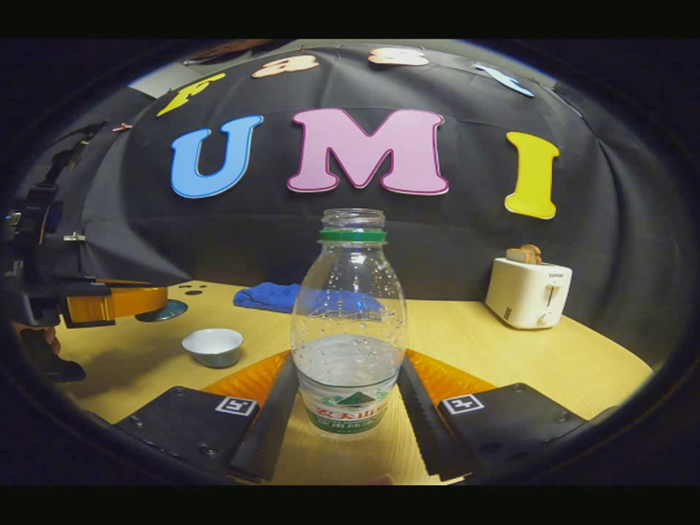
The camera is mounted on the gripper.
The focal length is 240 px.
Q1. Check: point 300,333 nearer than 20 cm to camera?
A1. yes

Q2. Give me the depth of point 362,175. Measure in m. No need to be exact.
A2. Roughly 0.50 m.

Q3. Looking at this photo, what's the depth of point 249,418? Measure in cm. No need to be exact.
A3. Maybe 6 cm.

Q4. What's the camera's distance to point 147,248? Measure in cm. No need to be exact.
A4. It's 52 cm away.

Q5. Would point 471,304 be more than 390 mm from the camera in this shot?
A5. yes

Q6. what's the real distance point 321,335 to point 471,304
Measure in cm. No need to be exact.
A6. Close to 55 cm.

